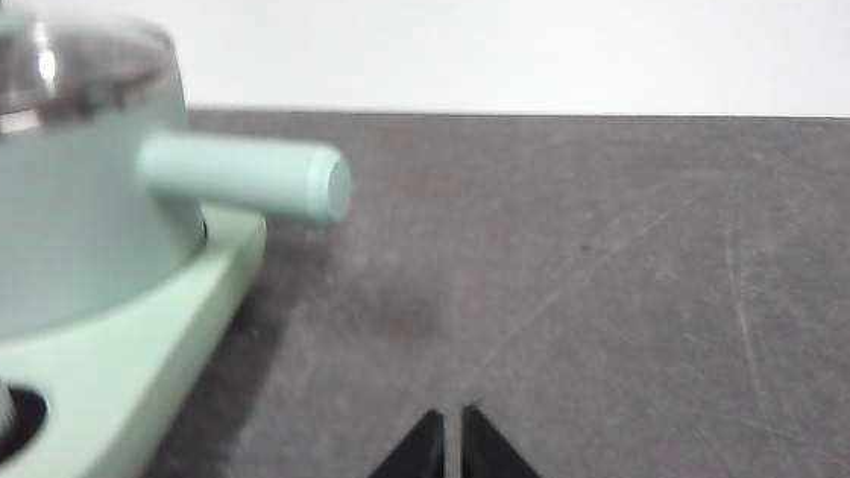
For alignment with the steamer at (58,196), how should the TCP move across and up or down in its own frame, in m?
0.149 metres left / 0.003 metres up.
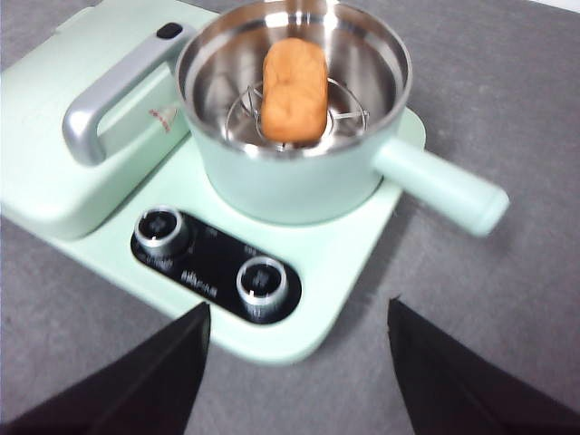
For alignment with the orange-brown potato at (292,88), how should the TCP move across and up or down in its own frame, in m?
0.004 metres left / 0.053 metres up.
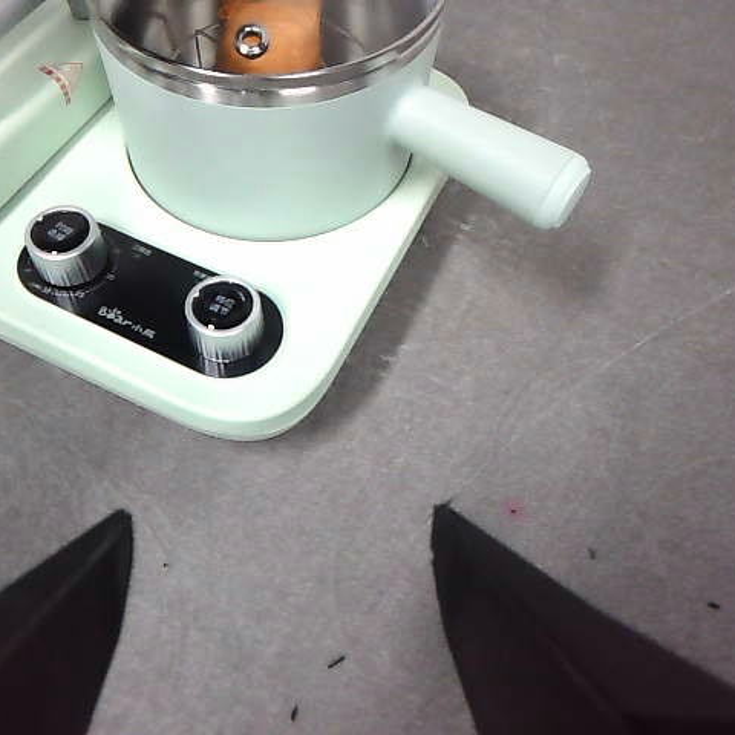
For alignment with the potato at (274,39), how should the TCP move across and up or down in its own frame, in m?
0.002 metres left / 0.095 metres up.
